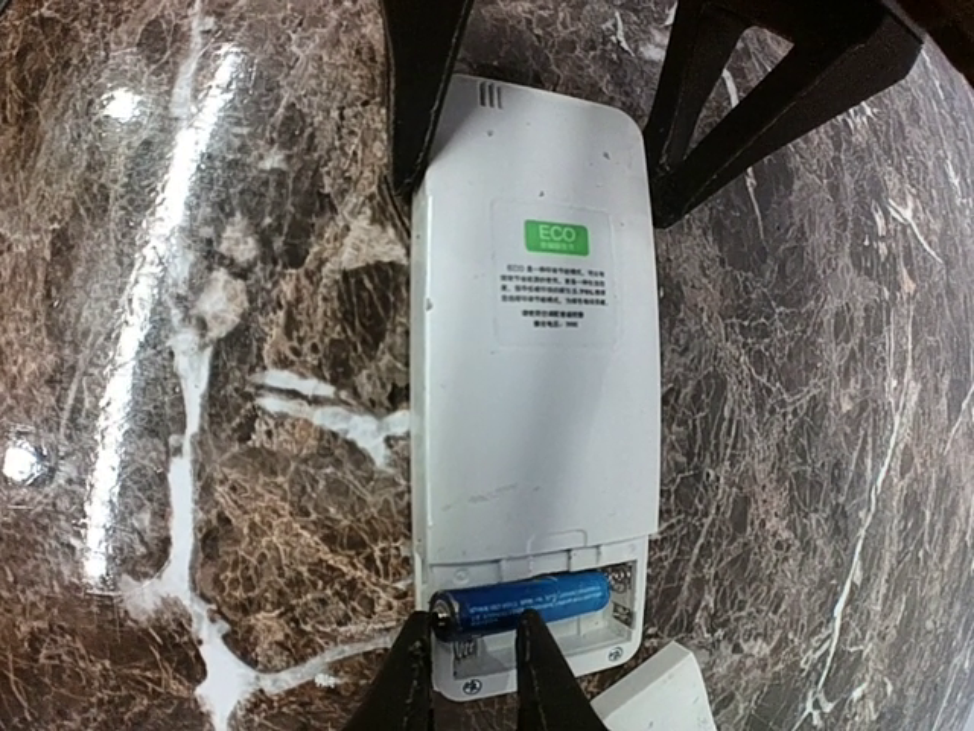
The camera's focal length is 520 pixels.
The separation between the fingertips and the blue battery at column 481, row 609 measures 0.008 meters.
